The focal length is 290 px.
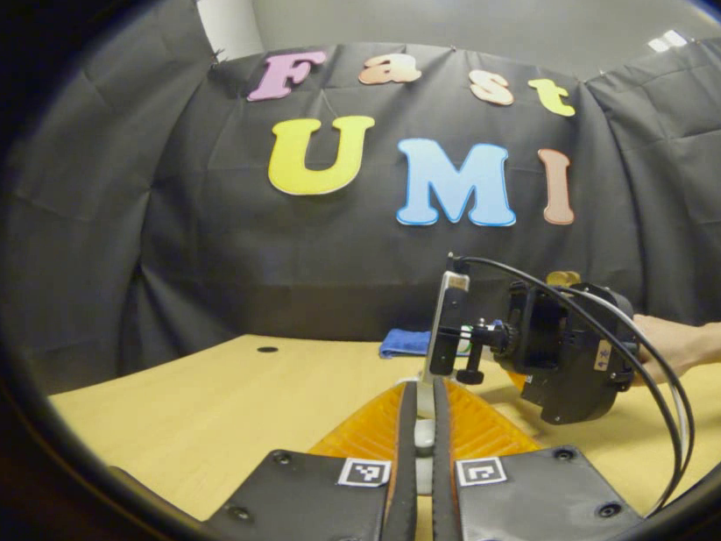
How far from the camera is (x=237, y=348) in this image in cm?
70.5

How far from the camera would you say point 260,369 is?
549 mm

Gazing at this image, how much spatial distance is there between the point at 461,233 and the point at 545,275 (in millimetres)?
329

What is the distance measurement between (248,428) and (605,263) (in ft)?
3.775

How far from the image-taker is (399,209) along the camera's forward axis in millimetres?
787

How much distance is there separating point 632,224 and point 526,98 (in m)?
0.745

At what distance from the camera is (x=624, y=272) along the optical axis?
70.3 cm

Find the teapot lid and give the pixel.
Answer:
(425,433)

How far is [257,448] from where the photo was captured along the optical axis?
0.253 metres

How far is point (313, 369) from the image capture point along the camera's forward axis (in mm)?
566

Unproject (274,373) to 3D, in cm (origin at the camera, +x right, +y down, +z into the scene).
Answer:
(-18.7, 23.9, 52.8)

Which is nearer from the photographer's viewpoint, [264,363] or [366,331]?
[264,363]

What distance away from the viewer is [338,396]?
425 millimetres

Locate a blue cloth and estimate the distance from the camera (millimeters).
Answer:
(405, 342), 698 millimeters

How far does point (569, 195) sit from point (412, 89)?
28.88 inches

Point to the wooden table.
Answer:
(208,412)

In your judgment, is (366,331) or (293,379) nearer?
(293,379)

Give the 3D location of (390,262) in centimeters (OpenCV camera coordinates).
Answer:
(8.3, -2.5, 78.4)

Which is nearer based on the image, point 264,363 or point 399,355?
point 264,363

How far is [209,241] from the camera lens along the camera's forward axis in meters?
0.810
